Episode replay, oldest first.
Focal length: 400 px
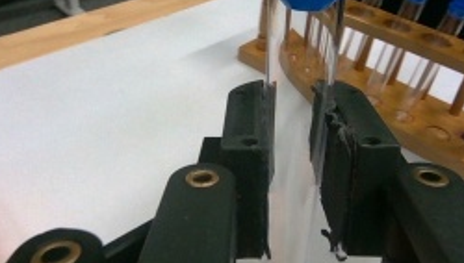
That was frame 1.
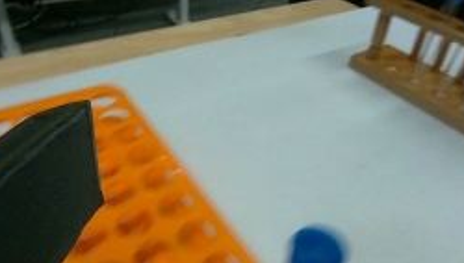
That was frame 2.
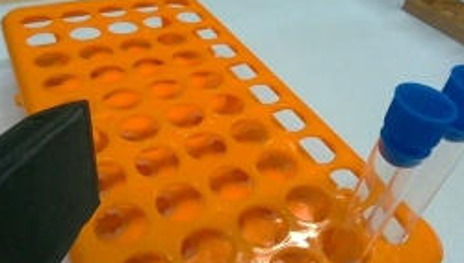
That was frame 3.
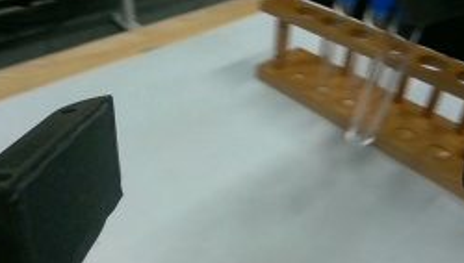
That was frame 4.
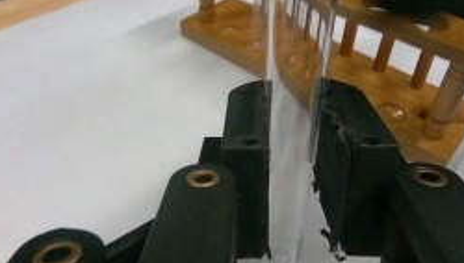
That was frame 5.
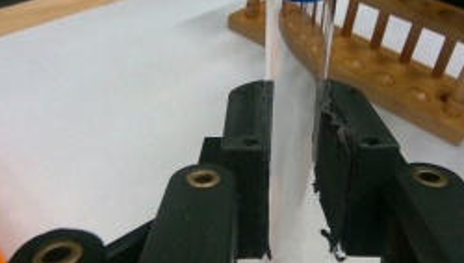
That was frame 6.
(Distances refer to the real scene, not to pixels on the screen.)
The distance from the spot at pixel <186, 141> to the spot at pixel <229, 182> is 21.8 cm.
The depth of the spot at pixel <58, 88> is 32.3 cm.
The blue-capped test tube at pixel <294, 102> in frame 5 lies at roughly 7.8 cm from the camera.
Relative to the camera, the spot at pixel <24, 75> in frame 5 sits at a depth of 31.9 cm.
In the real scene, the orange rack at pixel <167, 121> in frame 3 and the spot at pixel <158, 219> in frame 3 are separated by 5.3 cm, point to point.
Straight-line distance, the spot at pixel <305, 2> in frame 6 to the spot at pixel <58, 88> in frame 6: 29.7 cm.
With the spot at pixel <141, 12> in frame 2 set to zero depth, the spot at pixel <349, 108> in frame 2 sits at -167.5 cm.
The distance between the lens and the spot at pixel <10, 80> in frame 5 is 31.4 cm.
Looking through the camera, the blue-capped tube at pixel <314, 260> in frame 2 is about 11.4 cm away.
